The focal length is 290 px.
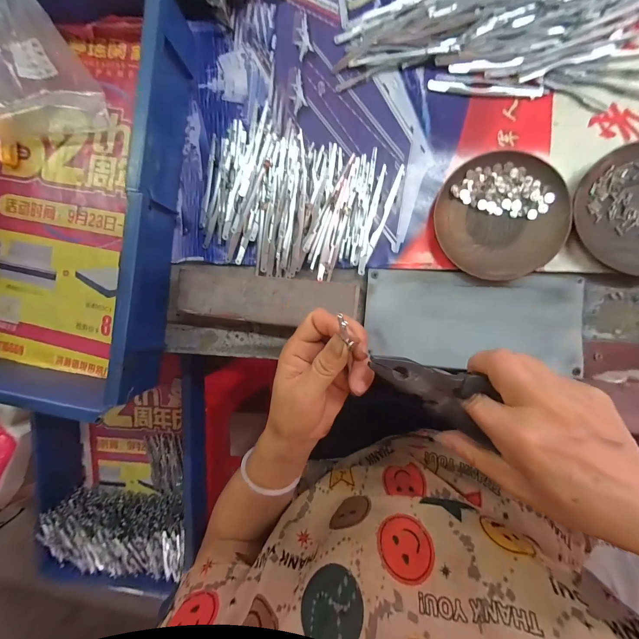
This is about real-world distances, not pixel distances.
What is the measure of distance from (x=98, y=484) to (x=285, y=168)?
66.4 cm

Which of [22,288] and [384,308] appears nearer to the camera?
[384,308]

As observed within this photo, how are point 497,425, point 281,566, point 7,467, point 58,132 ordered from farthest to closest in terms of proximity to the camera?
point 7,467 → point 58,132 → point 281,566 → point 497,425

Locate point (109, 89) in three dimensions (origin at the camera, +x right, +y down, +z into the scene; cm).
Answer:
(-24.0, -26.2, 33.4)

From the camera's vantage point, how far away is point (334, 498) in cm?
34.0

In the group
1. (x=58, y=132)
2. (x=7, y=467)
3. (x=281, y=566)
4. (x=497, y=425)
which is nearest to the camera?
(x=497, y=425)

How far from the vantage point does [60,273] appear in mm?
354

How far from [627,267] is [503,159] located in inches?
5.67

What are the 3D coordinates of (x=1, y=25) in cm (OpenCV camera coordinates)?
(-32.9, -30.5, 30.4)

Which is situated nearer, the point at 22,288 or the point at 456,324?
the point at 456,324

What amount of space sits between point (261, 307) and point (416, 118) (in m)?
0.246

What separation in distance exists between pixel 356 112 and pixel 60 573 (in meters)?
0.847

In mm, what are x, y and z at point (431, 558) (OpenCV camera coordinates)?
(93, 200, 245)

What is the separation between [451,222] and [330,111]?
0.568 feet

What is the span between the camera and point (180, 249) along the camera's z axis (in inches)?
13.27

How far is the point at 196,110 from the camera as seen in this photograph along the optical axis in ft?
1.089

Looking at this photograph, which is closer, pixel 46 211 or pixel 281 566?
pixel 281 566

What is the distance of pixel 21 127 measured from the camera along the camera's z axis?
34.5 cm

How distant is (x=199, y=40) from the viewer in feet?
1.067

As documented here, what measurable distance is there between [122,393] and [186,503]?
278 mm

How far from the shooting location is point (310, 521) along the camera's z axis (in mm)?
314

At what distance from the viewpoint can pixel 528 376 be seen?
0.631 feet

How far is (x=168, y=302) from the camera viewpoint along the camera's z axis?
1.108 ft
